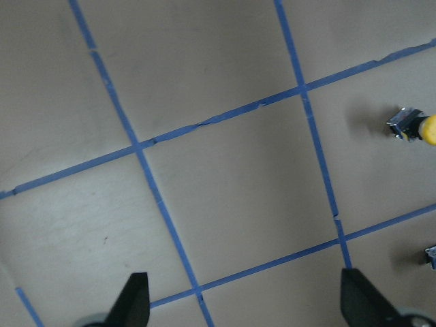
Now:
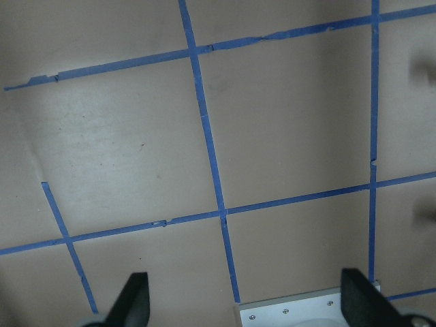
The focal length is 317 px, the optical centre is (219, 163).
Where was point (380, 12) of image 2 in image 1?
[306, 82]
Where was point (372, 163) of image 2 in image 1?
[335, 218]
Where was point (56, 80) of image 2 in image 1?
[14, 193]
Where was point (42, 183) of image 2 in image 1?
[16, 289]
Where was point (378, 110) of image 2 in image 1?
[327, 168]
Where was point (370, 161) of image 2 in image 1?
[333, 217]
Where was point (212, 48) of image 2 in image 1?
[155, 141]
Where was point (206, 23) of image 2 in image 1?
[144, 120]
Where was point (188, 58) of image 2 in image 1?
[134, 154]
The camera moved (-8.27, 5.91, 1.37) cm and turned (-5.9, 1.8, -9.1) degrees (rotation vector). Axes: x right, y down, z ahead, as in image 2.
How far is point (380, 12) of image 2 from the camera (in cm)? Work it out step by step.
In image 1: (306, 82)
Lens distortion: small
With the camera's turn undone = (306, 82) rotated by (5.9, -1.8, 9.1) degrees = (312, 62)
Shift in x = 312 − 380 = -68 px
Pixels from centre = 312 − 219 = 93 px
Depth = (focal length × move right − pixels from centre × move ahead) ÷ shift = (317 × (-8.27) − 93 × 1.37) ÷ (-68) = (-2621.59 − 127.41) ÷ (-68) = -2749 ÷ (-68) = 40.4 cm
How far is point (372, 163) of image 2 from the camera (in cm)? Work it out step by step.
In image 1: (335, 218)
Lens distortion: small
With the camera's turn undone = (335, 218) rotated by (5.9, -1.8, 9.1) degrees = (315, 201)
Shift in x = 315 − 372 = -57 px
Pixels from centre = 315 − 219 = 96 px
Depth = (focal length × move right − pixels from centre × move ahead) ÷ shift = (317 × (-8.27) − 96 × 1.37) ÷ (-57) = (-2621.59 − 131.52) ÷ (-57) = -2753.11 ÷ (-57) = 48.3 cm
